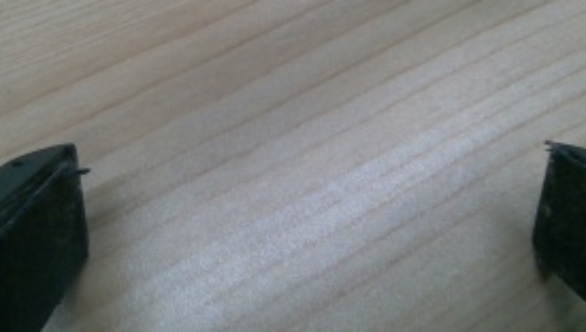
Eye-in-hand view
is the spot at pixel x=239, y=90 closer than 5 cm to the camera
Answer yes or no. No
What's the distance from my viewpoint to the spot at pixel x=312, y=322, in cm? Close to 9.1 cm.
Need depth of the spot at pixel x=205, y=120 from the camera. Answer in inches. Maybe 4.2 in.
